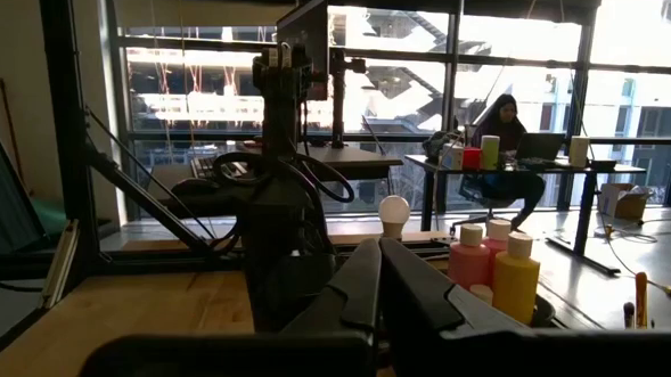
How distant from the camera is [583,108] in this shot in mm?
3855

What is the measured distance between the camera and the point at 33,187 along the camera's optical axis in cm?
333.6

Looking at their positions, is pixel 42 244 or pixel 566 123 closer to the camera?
pixel 42 244

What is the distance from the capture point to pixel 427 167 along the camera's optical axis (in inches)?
97.90

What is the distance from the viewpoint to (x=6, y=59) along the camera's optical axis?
311.6 centimetres

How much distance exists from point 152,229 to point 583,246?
12.094ft

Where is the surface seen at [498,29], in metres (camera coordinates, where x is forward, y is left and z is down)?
(3.552, -1.608, -1.574)

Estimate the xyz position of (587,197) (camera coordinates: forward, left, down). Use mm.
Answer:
(2764, -1951, 70)

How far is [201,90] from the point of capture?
3438 millimetres

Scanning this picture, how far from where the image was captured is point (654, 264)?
9.197 ft

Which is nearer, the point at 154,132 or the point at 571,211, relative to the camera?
the point at 154,132

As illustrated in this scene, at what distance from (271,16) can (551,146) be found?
101.07 inches

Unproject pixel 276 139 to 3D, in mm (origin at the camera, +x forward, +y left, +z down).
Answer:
(436, 69, -58)

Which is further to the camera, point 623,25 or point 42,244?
point 623,25

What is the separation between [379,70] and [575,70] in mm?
2098

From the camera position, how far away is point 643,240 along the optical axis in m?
3.316

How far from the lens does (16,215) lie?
279.6 cm

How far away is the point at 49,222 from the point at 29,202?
348 millimetres

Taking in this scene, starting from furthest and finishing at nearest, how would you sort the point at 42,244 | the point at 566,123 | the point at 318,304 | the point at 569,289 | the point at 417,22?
the point at 566,123
the point at 417,22
the point at 42,244
the point at 569,289
the point at 318,304

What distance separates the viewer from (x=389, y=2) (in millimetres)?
3407

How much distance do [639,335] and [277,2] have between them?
3682 millimetres

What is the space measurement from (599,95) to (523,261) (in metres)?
4.499

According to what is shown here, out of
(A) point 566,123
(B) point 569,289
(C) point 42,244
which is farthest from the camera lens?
(A) point 566,123
